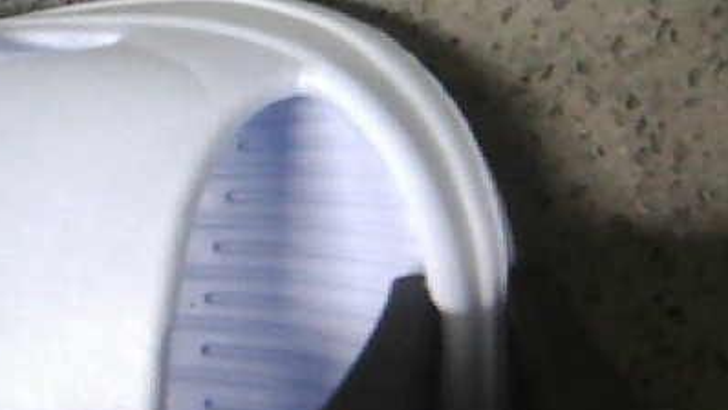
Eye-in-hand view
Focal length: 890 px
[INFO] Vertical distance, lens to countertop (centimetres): 13.1
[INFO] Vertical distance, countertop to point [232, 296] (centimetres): 1.7
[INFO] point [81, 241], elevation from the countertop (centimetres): 4.1
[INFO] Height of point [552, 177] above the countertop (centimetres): 0.0
